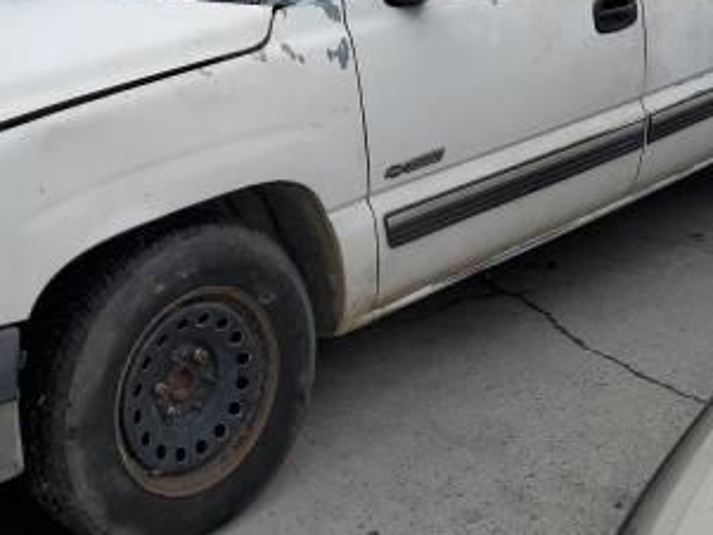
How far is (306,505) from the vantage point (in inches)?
123

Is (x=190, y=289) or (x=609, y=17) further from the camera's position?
(x=609, y=17)

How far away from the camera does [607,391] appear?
146 inches

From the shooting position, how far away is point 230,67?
2712mm

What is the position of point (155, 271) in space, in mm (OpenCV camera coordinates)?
(-447, 8, 2610)

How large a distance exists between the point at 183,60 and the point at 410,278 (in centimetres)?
99

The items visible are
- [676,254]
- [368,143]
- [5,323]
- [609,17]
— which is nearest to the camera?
[5,323]

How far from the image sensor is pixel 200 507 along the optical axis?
9.52ft

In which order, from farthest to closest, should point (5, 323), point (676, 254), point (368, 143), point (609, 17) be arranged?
point (676, 254) → point (609, 17) → point (368, 143) → point (5, 323)

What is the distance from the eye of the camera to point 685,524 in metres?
1.74

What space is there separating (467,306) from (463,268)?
2.70 ft

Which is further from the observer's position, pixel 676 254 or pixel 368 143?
pixel 676 254

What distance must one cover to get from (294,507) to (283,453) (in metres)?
0.15

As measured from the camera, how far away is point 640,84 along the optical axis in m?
3.89

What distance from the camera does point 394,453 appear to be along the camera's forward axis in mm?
3375

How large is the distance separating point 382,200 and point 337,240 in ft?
0.61

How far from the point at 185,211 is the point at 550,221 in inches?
54.9

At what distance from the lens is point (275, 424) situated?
303cm

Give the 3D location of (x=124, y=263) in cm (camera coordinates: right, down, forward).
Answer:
(-52, -1, 260)

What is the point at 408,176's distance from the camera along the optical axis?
318 centimetres

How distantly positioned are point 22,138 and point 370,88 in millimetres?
992

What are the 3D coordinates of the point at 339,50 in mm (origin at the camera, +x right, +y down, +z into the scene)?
(-41, -541, 2921)

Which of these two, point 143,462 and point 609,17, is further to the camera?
point 609,17
